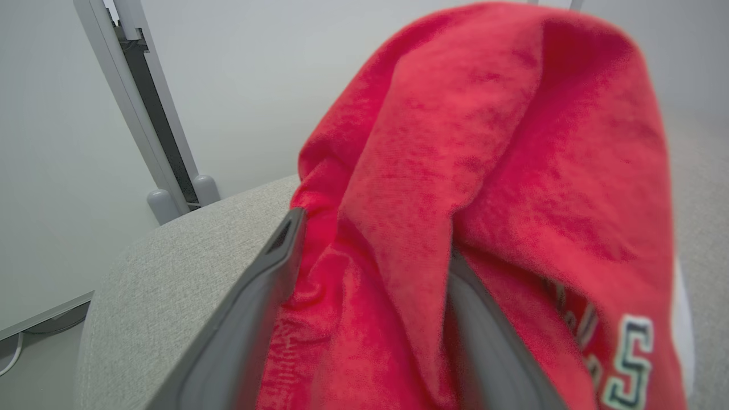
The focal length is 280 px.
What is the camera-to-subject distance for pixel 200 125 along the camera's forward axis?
19.91 inches

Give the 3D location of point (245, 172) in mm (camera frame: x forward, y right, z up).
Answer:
(608, -253, 69)

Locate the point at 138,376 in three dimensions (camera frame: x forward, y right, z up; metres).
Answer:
(0.163, -0.137, -0.106)

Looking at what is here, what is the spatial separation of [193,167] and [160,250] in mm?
340

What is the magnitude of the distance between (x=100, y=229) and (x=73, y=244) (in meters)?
0.05

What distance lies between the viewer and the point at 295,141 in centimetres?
63.7

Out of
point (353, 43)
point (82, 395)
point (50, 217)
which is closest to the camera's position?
point (82, 395)

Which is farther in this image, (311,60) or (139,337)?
(311,60)

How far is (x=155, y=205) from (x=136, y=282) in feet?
1.20

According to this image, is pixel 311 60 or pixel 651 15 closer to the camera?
pixel 311 60

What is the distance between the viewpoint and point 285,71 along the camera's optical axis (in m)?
0.54

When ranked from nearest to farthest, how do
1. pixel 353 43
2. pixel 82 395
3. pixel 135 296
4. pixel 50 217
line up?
1. pixel 82 395
2. pixel 135 296
3. pixel 50 217
4. pixel 353 43

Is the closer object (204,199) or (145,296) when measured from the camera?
(145,296)

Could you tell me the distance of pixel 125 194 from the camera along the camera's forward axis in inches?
19.02

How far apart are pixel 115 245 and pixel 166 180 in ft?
0.52

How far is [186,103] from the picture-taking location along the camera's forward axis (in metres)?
0.47

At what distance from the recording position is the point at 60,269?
18.43 inches

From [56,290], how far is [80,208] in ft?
0.58

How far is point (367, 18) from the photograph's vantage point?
58.2cm

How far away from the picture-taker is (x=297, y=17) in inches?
19.84

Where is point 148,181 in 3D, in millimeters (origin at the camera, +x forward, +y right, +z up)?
(499, -388, 40)

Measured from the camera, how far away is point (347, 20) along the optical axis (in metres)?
0.56

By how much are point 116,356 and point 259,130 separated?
0.48 metres
